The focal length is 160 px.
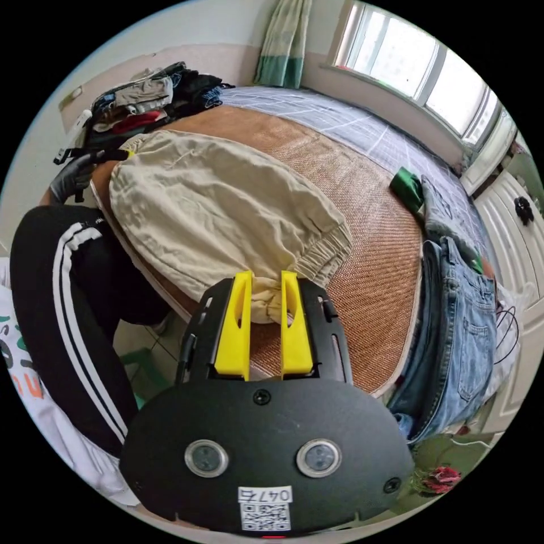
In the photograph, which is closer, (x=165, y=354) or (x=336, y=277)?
(x=336, y=277)

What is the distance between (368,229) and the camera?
0.254 metres

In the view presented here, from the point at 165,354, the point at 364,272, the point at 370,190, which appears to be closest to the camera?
the point at 364,272

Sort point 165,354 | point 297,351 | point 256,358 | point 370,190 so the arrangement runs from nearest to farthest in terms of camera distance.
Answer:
1. point 297,351
2. point 256,358
3. point 370,190
4. point 165,354

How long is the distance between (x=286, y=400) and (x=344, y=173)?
43.2cm

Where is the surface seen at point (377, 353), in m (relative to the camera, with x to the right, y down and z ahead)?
(0.146, 0.108, 0.180)

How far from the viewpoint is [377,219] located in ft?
0.878

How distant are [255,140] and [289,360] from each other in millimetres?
471

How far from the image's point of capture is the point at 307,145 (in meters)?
0.349

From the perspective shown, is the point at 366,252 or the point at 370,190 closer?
the point at 366,252

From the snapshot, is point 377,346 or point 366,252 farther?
point 366,252

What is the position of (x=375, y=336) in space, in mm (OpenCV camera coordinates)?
(145, 84, 187)

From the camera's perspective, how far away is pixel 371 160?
0.375 metres

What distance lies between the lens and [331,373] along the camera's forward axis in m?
0.056

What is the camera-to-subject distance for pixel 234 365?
6.0cm

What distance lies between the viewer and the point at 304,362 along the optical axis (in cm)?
6.1

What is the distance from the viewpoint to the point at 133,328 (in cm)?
56.0

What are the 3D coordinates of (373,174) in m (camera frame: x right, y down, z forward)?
(0.277, -0.279, 0.336)

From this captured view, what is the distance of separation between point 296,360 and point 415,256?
1.136 feet

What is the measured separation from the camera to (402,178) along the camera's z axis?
0.924 ft

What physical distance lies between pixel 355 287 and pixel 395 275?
0.332 feet

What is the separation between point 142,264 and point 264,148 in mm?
361

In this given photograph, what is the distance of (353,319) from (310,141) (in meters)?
0.482
